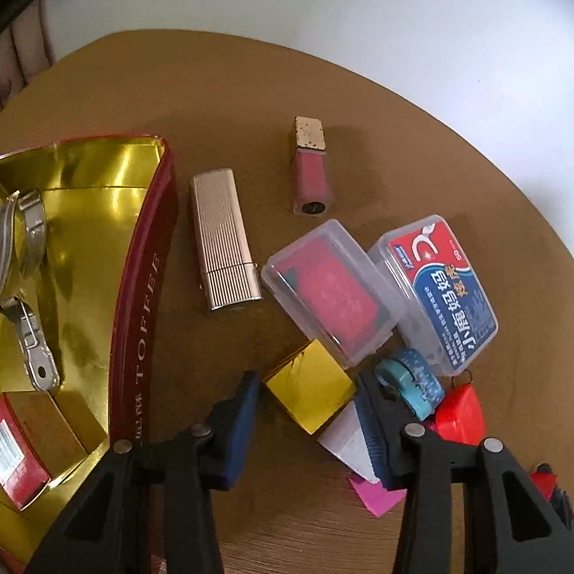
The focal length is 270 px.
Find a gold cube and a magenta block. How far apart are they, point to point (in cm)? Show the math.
Gold cube: pixel (310, 392), depth ≈ 10.7 cm
Magenta block: pixel (378, 497), depth ≈ 11.4 cm
Gap in the image plane ≈ 7.6 cm
Depth gap = 11.4 − 10.7 = 0.7 cm
Straight-line distance = √(gap in the image plane² + depth gap²) = √(7.6² + 0.7²) = 7.6 cm
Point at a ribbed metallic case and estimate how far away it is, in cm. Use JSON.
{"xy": [224, 247], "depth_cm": 12.4}
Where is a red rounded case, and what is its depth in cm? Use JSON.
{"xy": [462, 415], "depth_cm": 12.5}
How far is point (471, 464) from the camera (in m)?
0.062
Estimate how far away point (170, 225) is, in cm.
13.0
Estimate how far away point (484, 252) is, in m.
0.201
